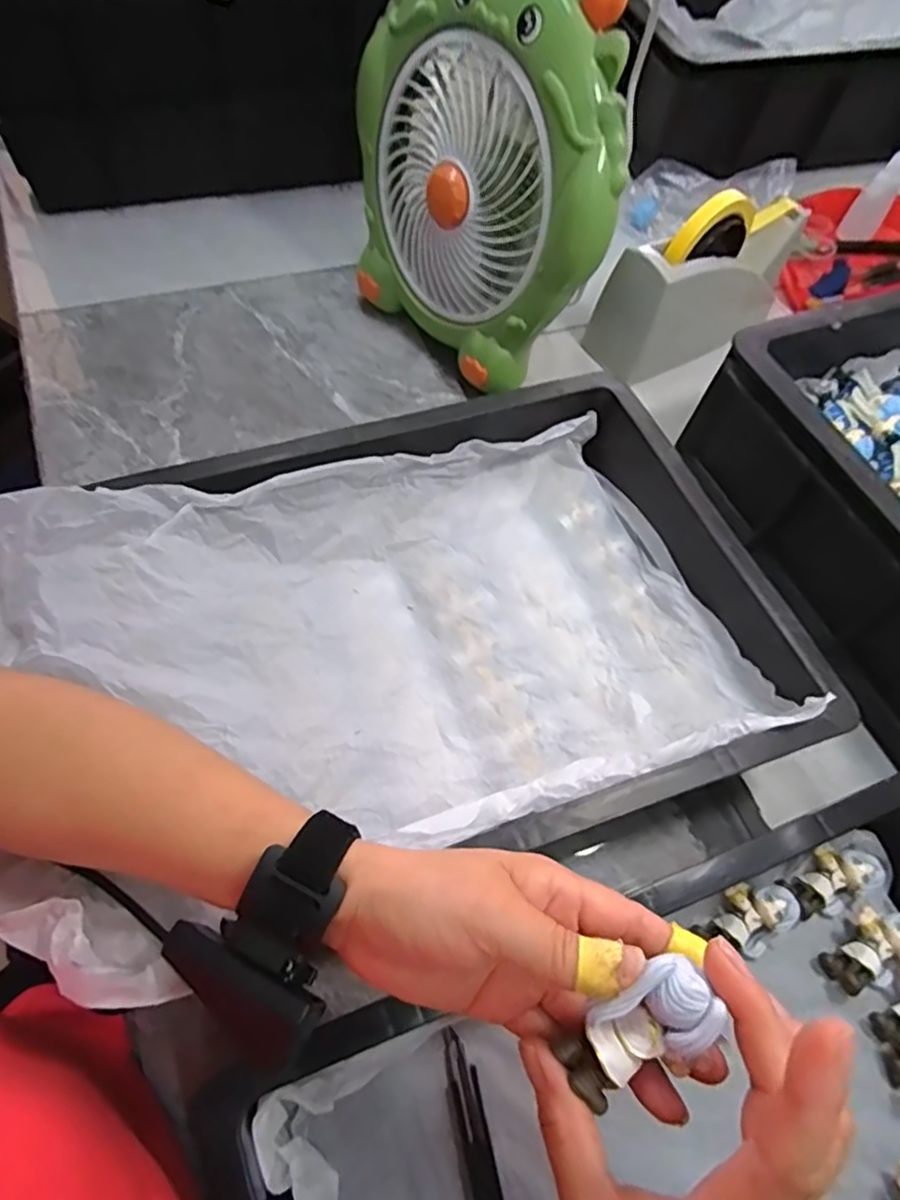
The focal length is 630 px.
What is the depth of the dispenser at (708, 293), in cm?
60.8
